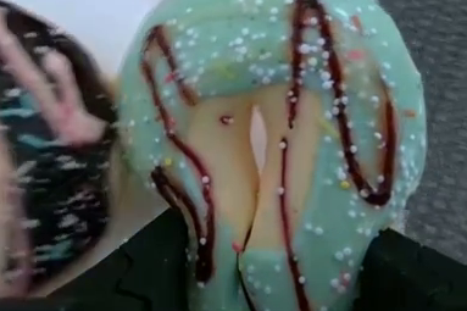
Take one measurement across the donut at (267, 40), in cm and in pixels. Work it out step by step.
Real span ≈ 5.6 cm
Edges: (167, 201), (423, 101)
Span in pixels = √((423 − 167)² + (201 − 101)²) = 275 px
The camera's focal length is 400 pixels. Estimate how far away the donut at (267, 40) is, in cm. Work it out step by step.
Distance from the camera = focal length × real span / span in pixels = 400 × 5.6 / 275 = 8.1 cm
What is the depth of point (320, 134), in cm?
7.4
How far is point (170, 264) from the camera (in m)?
0.073
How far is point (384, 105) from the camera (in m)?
0.074
